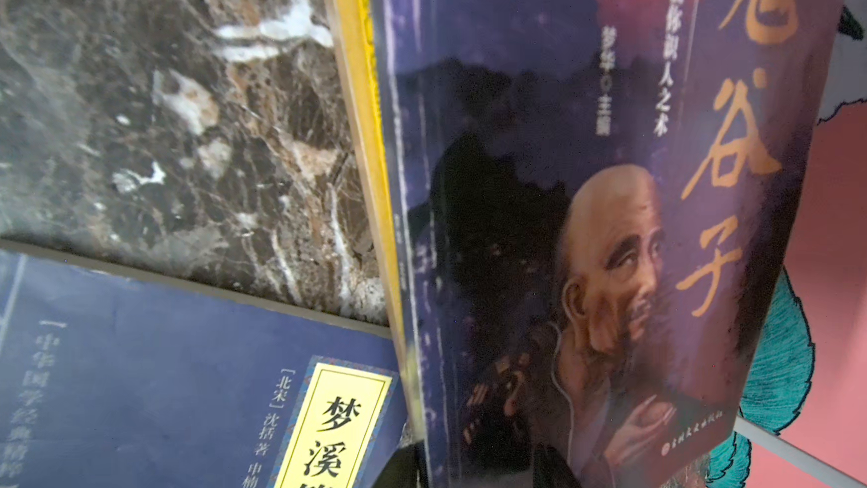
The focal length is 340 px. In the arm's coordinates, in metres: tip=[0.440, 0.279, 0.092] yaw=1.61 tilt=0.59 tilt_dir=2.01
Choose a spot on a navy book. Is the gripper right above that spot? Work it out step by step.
Navy book: at (204, 415)
Spot straight below the gripper: (469, 465)
Gap right in the picture ~ -0.066 m
Gap up in the picture ~ 0.001 m
Picture right, in the arm's axes = (cos(yaw), sin(yaw)) = (cos(1.61), sin(1.61)) = (-0.039, 0.999)
Picture up, in the arm's axes = (-sin(yaw), cos(yaw)) = (-0.999, -0.039)
Move = gap right * picture right + gap up * picture up = -0.066 * (-0.039, 0.999) + 0.001 * (-0.999, -0.039) = (0.002, -0.066) m
Goal = tip + move = (0.440, 0.279) + (0.002, -0.066) = (0.442, 0.213) m
Length of the move = sqrt(0.002**2 + (-0.066)**2) = 0.066 m
Lined up (within 0.02 m)? 0.066 >= 0.02, so no
